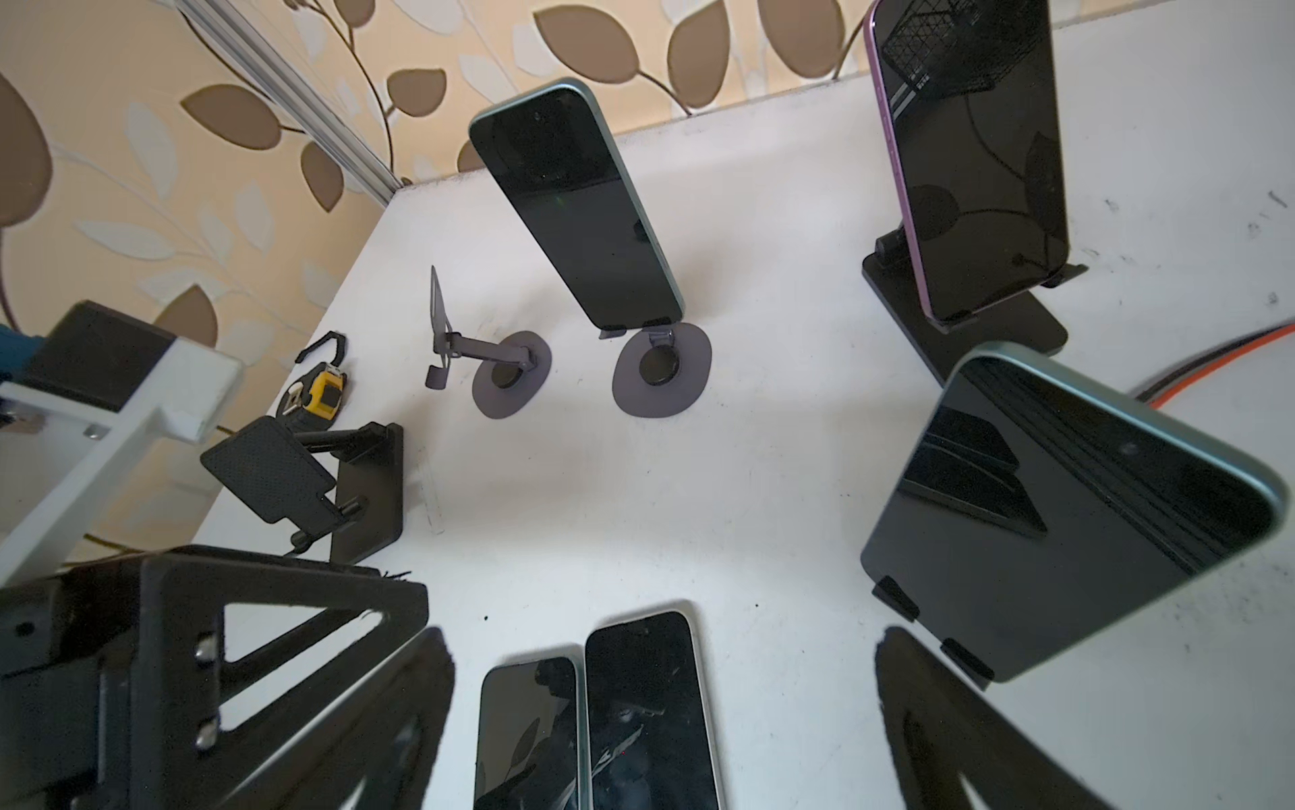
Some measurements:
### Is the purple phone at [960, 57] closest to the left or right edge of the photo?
right

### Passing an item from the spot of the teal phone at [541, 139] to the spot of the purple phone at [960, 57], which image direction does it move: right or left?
right

